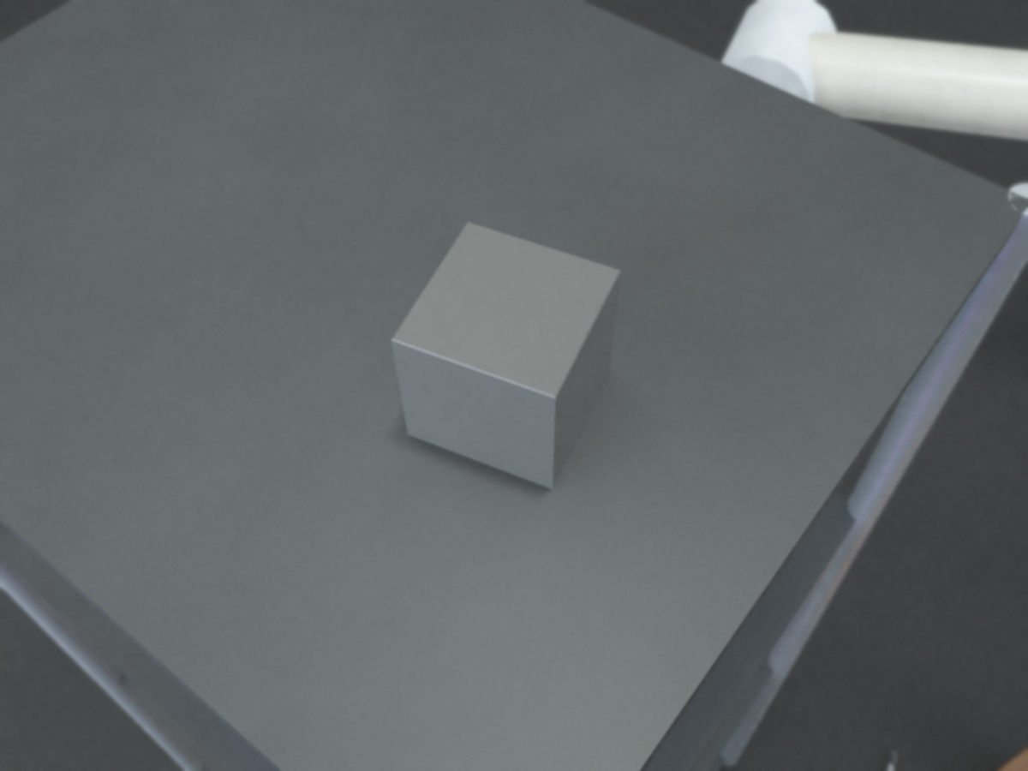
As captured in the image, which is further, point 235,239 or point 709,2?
point 709,2

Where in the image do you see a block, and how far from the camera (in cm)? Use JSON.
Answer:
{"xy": [507, 352], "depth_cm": 21.2}

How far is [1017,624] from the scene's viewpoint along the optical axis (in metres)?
0.79

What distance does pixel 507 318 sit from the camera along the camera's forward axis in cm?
21.7

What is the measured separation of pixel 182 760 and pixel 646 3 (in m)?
0.98

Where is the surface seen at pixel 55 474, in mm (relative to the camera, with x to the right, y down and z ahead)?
(-107, 21, 240)

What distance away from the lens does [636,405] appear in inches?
9.79

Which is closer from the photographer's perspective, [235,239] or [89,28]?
[235,239]

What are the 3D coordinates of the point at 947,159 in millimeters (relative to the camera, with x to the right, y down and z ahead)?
(456, -237, 1082)

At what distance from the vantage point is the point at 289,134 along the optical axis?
0.31 meters

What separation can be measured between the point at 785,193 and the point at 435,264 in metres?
0.10

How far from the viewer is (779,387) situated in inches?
9.89

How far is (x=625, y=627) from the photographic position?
216 mm

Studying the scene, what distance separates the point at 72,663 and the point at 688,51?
0.68 meters

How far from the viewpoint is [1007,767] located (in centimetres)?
66.8

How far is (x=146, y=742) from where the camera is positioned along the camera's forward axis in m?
0.74

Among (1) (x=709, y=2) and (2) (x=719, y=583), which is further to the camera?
(1) (x=709, y=2)

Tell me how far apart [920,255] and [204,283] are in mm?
191
